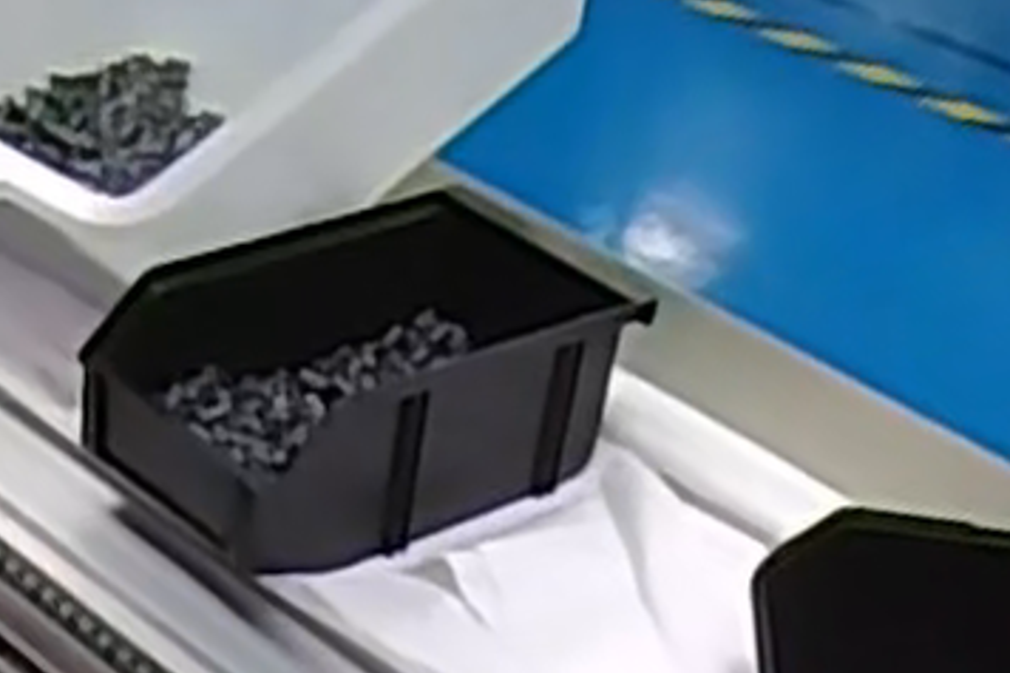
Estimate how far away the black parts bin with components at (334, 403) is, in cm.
70.2
